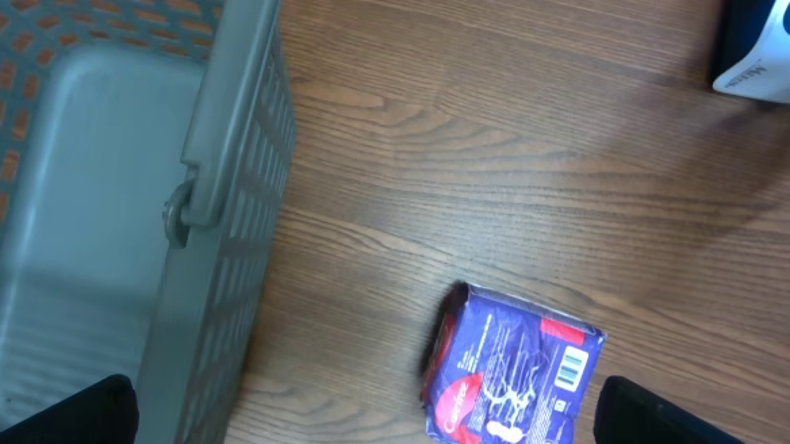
1. Looking at this frame, should the TCP go left to align with the purple packet @ <514, 353>? Return JSON.
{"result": false}
2. How far should I advance the hand so its fingertips are level with the purple packet @ <514, 353>? Measure in m. Return JSON.
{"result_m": 0.203}
3. Which is closer to the gripper's fingertips, the barcode @ <575, 359> or the basket @ <91, 92>? Return JSON.
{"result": "barcode"}
